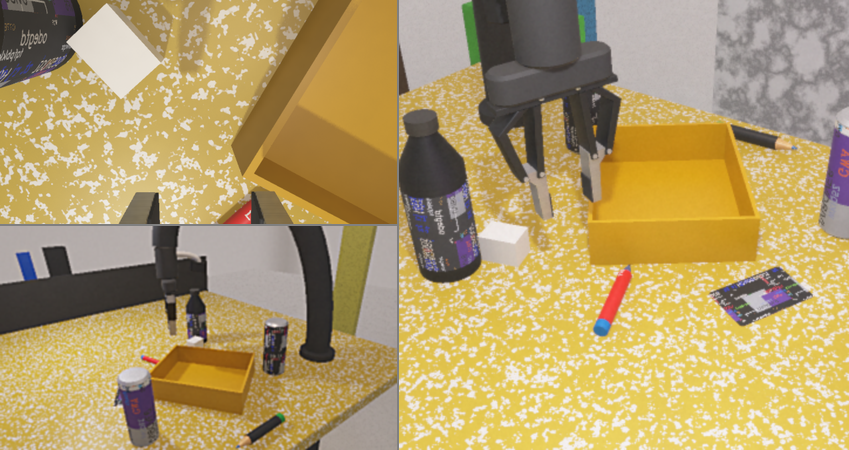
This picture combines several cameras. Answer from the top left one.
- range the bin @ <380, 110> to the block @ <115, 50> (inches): 6.6
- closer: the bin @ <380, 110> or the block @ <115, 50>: block
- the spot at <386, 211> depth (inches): 10.1
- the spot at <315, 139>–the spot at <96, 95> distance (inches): 5.6
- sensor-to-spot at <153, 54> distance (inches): 8.0
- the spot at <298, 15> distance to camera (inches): 9.0
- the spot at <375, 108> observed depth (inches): 9.5
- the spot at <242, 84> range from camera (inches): 9.4
